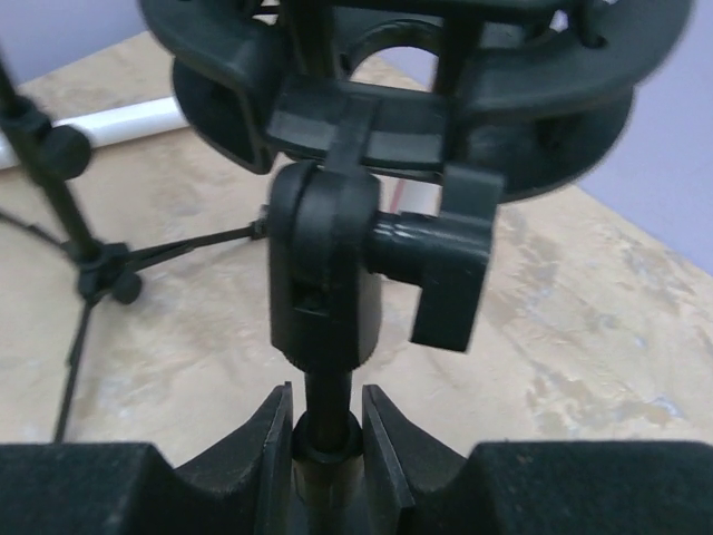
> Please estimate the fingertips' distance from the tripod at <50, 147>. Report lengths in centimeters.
~15.6cm
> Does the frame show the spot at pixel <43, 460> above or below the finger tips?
below
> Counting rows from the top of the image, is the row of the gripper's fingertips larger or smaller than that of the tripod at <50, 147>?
larger
